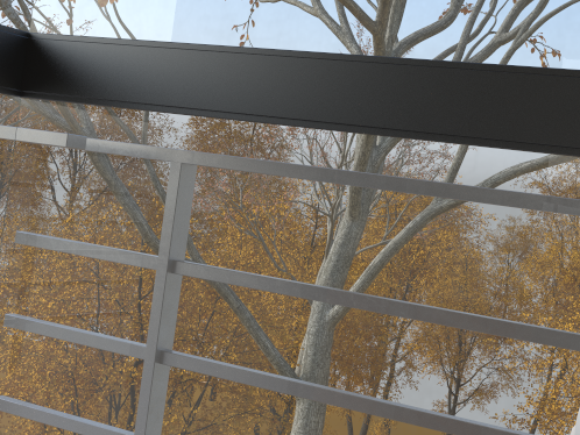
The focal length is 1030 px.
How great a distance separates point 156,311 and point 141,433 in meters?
0.71

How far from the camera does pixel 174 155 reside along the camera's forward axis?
6286 millimetres

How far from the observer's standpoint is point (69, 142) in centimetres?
645

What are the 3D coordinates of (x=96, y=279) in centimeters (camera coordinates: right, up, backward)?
(-718, -230, -3862)

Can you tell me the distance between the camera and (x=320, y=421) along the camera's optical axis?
14.4 metres

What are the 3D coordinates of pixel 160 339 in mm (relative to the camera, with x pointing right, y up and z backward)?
(-764, -717, -6138)

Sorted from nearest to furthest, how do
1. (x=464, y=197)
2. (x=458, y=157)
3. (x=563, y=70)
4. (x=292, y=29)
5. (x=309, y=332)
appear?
1. (x=563, y=70)
2. (x=292, y=29)
3. (x=464, y=197)
4. (x=458, y=157)
5. (x=309, y=332)

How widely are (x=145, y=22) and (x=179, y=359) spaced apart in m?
2.63

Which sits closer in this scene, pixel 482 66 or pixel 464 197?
pixel 482 66

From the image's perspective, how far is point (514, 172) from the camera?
12314 millimetres

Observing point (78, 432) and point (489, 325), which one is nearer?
point (489, 325)

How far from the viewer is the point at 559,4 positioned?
10.9 ft

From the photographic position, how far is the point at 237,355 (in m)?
38.0

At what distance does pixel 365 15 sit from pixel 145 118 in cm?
348

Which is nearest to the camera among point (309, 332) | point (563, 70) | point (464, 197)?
point (563, 70)

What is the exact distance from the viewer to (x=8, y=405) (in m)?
6.17

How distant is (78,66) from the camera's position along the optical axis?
1439mm

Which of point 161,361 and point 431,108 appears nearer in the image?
point 431,108

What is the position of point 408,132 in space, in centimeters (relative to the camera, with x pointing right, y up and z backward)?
(14, 10, -120)

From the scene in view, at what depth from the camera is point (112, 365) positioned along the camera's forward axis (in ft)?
123

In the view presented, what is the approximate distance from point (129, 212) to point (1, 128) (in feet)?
24.2

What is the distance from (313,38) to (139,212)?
1013cm

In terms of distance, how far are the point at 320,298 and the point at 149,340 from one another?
43.3 inches
